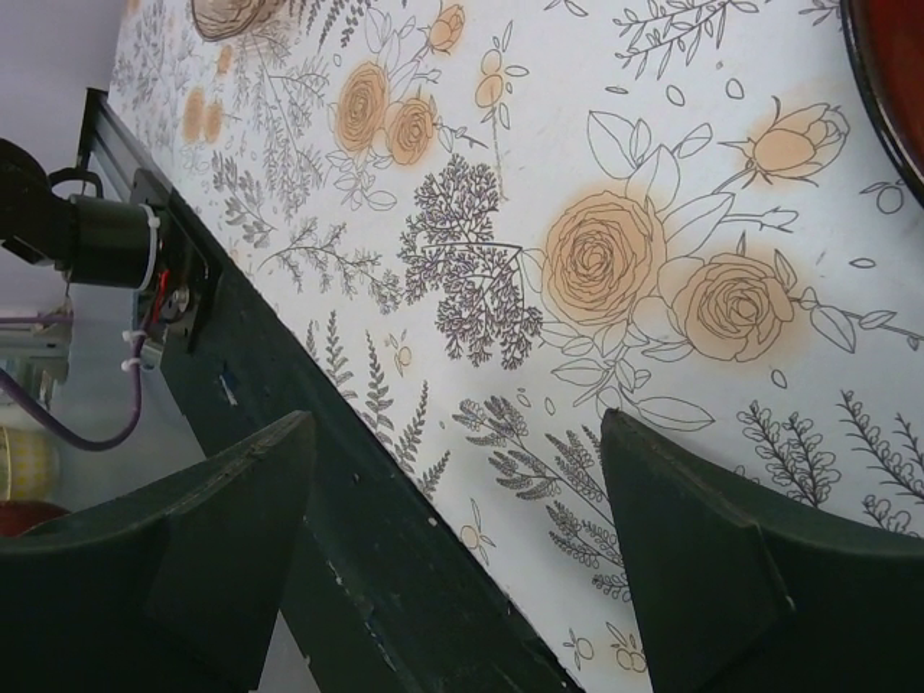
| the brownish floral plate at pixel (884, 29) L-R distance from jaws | 3.0 in to the right. |
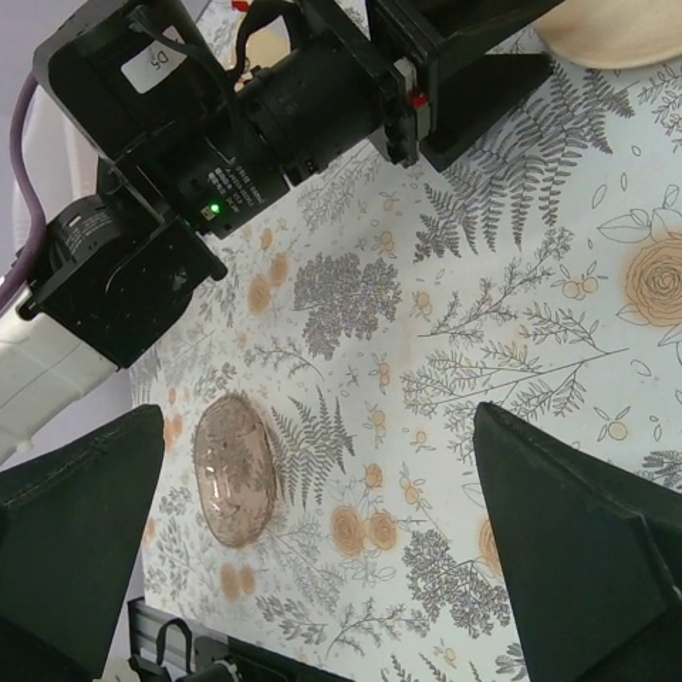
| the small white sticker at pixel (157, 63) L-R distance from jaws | 2.7 in to the left. |
